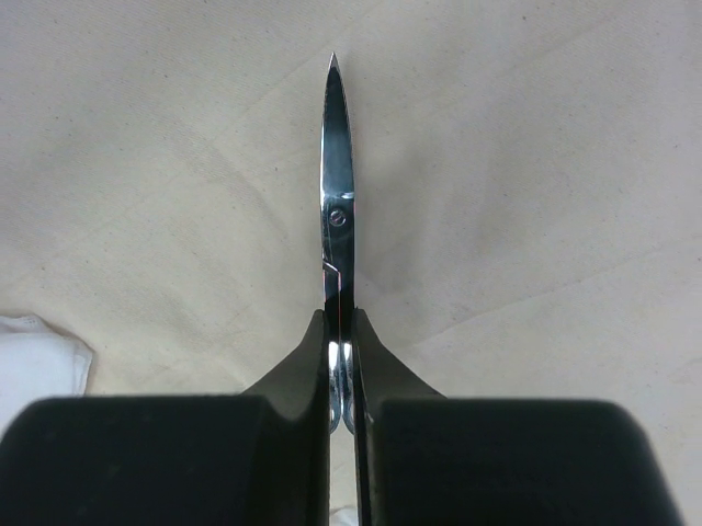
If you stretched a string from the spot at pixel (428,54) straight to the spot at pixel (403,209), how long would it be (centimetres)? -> 4.8
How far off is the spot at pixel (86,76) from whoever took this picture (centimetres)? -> 12.6
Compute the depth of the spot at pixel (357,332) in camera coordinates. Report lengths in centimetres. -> 11.5
